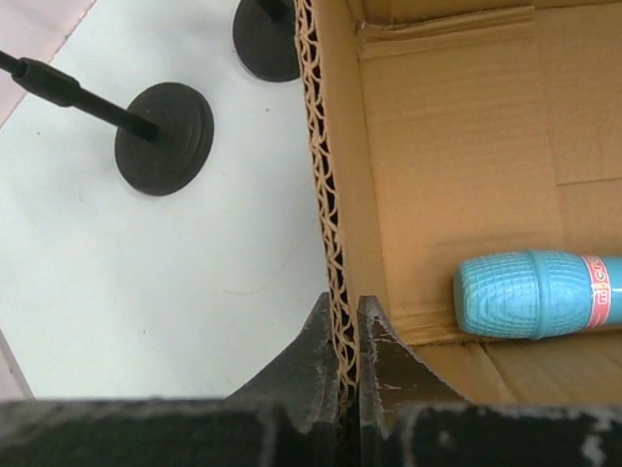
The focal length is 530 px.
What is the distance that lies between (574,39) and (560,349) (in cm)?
17.2

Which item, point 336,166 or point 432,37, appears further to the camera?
point 432,37

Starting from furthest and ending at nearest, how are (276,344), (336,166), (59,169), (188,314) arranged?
(59,169)
(188,314)
(276,344)
(336,166)

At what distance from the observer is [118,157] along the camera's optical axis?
1.742 ft

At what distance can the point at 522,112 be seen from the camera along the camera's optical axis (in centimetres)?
28.8

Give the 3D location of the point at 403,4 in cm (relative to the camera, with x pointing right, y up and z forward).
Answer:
(5.0, 12.2, 28.1)

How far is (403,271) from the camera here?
0.291 metres

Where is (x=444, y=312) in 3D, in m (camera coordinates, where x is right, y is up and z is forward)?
(0.073, -0.043, 0.285)

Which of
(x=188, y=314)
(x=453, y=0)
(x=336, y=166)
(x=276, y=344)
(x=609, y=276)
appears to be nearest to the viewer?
(x=336, y=166)

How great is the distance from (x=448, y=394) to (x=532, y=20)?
0.273 meters

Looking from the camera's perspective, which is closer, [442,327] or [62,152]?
[442,327]

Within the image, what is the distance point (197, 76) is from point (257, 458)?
1.732ft

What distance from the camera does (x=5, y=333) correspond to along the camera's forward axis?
58.4 cm

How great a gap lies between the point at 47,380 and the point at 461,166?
0.462 meters

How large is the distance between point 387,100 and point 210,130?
244 millimetres

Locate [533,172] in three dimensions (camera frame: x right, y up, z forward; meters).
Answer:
(0.124, 0.034, 0.286)

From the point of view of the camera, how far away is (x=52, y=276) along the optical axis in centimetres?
56.7

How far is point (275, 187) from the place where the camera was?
18.10 inches

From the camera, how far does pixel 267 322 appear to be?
0.439 m

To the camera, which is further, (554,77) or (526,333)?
(554,77)

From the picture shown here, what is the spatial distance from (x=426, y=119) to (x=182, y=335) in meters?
0.296

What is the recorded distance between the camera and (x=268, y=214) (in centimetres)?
45.7

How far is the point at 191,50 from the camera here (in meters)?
0.534
